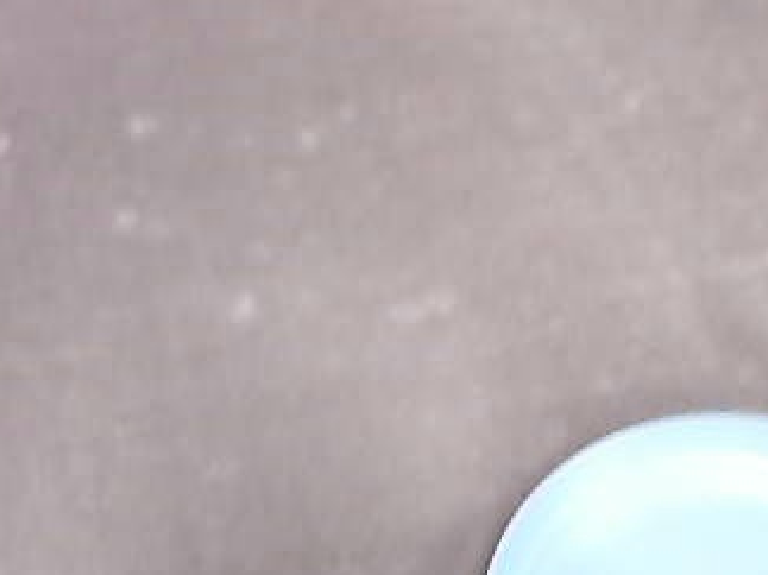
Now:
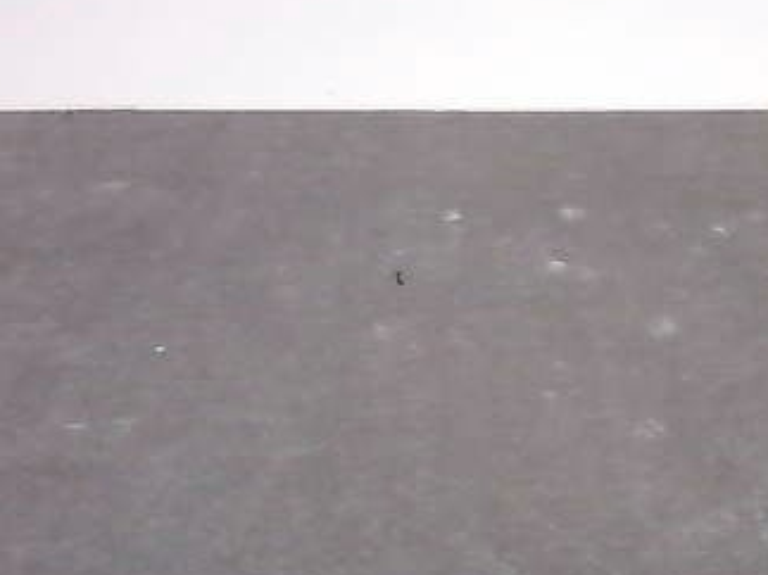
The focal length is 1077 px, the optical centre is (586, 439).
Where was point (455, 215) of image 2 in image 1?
[4, 142]
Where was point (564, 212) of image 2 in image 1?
[133, 126]
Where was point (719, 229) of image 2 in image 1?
[306, 140]
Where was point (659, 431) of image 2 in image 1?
[234, 467]
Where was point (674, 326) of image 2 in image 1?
[253, 306]
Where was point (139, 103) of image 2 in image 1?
out of view
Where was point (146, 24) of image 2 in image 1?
out of view
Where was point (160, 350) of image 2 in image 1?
out of view
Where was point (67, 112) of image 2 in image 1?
out of view
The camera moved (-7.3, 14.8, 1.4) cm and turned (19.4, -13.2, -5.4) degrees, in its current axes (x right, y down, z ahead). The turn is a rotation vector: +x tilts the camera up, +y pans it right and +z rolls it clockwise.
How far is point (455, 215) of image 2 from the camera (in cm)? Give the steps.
In image 1: (4, 142)
Lens distortion: small
Corrected for the turn = (4, 142) rotated by (-19.4, 13.2, 5.4) degrees = (320, 488)
Shift in y = 488 - 215 = 273 px
Pixels from centre = 488 - 439 = 49 px
Depth = (focal length × move down - pixels from centre × move ahead) / shift = (1077 × 14.8 - 49 × 1.4) / 273 = (15939.6 - 68.6) / 273 = 15871 / 273 = 58.1 cm
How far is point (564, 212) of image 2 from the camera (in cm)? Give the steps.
In image 1: (133, 126)
Lens distortion: small
Corrected for the turn = (133, 126) rotated by (-19.4, 13.2, 5.4) degrees = (429, 482)
Shift in y = 482 - 212 = 270 px
Pixels from centre = 482 - 439 = 43 px
Depth = (focal length × move down - pixels from centre × move ahead) / shift = (1077 × 14.8 - 43 × 1.4) / 270 = (15939.6 - 60.2) / 270 = 15879.4 / 270 = 58.8 cm
